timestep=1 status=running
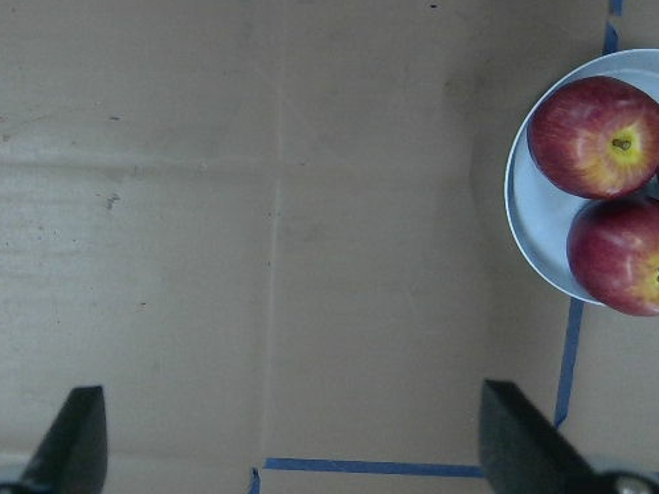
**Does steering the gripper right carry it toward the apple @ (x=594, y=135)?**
yes

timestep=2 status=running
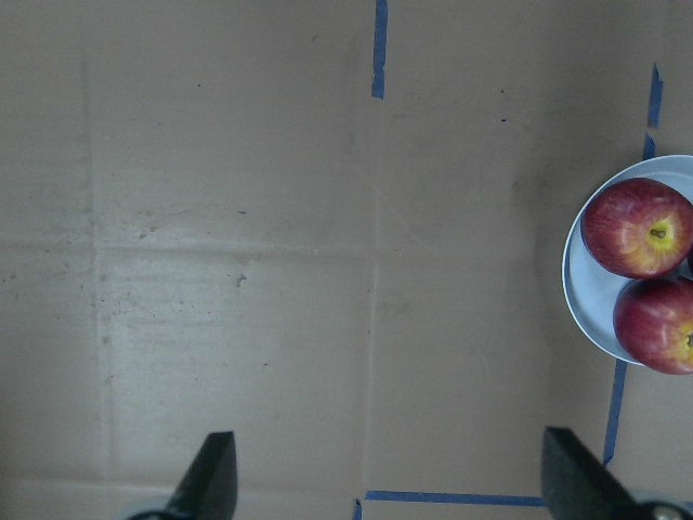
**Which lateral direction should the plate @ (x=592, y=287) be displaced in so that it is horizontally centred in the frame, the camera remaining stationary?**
left

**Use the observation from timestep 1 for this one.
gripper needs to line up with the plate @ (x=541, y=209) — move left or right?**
right

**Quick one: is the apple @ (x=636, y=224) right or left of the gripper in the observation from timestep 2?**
right

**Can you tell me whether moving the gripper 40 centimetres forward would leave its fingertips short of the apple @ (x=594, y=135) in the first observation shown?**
no

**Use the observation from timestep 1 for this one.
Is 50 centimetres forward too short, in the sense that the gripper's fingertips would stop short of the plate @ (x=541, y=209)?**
no

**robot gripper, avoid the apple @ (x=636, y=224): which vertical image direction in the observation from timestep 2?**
down

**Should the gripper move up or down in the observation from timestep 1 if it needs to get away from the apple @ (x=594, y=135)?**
down

